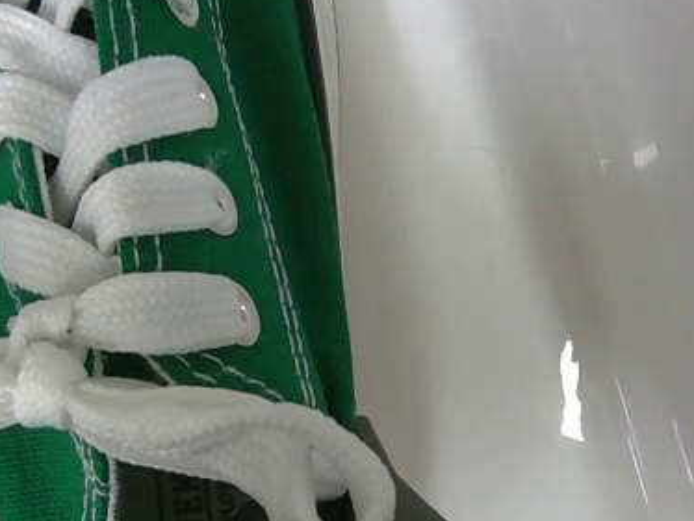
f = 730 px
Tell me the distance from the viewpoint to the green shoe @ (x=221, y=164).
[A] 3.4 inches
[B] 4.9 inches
B
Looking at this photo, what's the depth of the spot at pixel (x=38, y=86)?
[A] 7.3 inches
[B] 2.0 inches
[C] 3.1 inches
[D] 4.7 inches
D
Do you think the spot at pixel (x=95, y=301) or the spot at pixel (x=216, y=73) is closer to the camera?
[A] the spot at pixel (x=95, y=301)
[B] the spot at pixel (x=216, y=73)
A
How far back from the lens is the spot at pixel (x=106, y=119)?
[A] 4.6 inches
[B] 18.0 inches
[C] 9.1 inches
A
